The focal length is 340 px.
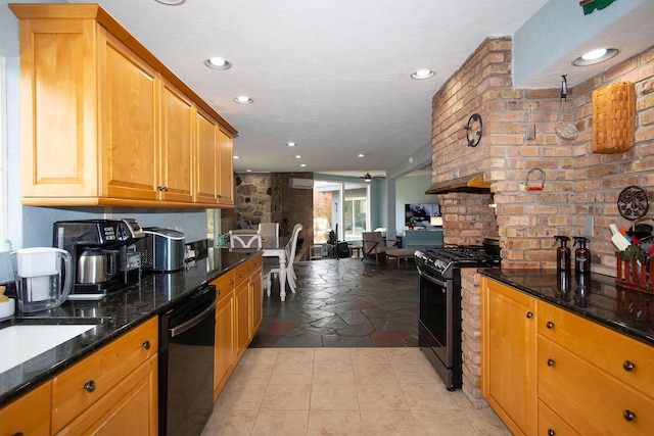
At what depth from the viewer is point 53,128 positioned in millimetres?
1505

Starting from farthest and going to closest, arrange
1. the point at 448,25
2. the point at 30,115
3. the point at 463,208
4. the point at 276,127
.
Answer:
the point at 276,127, the point at 463,208, the point at 448,25, the point at 30,115

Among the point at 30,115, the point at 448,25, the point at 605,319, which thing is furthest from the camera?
the point at 448,25

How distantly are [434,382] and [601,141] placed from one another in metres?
1.90

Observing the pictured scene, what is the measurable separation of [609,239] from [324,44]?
209 cm

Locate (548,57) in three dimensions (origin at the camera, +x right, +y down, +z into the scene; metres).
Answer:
(1.22, -0.88, 1.87)

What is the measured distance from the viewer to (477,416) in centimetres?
211

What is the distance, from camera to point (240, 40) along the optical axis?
2.19 meters

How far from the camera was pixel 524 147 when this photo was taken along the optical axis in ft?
7.16

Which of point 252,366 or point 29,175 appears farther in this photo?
point 252,366

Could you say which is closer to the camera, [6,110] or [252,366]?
[6,110]

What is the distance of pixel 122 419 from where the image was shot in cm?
119

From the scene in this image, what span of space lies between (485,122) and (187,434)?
2.48m

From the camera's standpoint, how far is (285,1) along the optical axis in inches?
70.5

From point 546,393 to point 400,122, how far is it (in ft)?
10.8

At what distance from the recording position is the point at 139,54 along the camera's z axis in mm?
1807

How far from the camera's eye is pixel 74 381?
0.97m

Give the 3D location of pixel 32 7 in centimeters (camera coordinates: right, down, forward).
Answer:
(-129, -92, 149)

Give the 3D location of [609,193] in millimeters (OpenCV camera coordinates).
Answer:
(1633, -142, 1967)

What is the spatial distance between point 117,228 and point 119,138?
448mm

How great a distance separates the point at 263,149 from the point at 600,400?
548cm

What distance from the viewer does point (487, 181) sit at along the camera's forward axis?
2.23m
